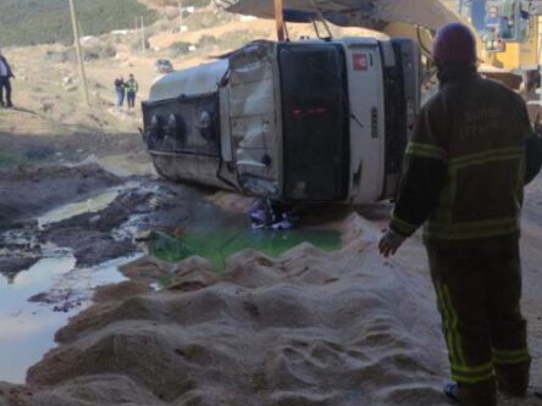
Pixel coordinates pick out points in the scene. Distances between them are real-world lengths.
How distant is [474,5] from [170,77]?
20.8 feet

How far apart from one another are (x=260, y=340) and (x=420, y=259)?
2.35 metres

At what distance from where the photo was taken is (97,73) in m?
39.0

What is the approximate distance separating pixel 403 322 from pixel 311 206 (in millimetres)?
3917

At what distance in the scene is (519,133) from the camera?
2.81m

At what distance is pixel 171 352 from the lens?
3416 millimetres

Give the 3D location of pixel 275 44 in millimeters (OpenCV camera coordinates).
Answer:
(43, -1580, 6410)

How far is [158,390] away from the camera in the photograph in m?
3.19

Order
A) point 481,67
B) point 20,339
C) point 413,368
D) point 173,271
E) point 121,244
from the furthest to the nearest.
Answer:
point 481,67 > point 121,244 > point 173,271 > point 20,339 > point 413,368

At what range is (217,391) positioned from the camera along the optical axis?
3.13m

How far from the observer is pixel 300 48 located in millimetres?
6376

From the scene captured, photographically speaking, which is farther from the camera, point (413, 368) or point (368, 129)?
point (368, 129)

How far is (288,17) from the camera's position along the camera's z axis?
9404 mm

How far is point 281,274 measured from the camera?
5.13 metres

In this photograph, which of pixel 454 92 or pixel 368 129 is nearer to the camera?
pixel 454 92

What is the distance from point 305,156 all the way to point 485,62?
21.7 ft

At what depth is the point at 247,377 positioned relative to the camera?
329cm

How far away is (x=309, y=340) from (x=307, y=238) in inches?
127

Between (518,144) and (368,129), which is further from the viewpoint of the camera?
(368,129)

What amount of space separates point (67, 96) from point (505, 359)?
81.3ft

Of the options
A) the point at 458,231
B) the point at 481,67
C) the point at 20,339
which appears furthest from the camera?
the point at 481,67

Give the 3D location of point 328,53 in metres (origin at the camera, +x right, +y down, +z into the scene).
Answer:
(0.58, -1.49, 6.38)

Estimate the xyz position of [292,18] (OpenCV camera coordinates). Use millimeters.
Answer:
(315, -2717, 9473)
